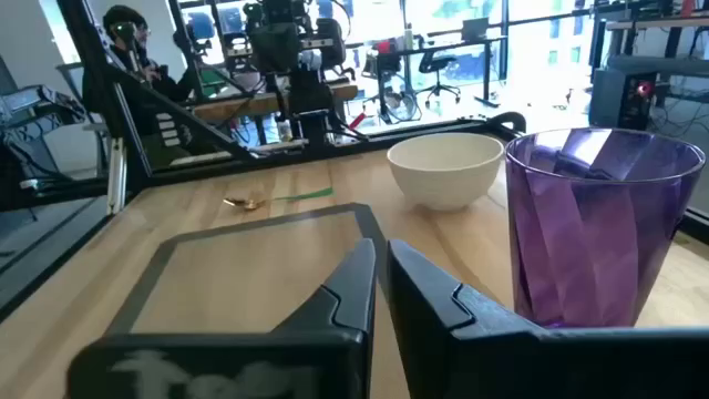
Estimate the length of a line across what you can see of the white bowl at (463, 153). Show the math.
Actual size: about 13.1 cm
Edges: (392, 171), (497, 171)
Size in the image = 497 - 392 = 105 px
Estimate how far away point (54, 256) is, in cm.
49.8
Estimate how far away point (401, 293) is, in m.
0.086
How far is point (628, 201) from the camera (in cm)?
15.9
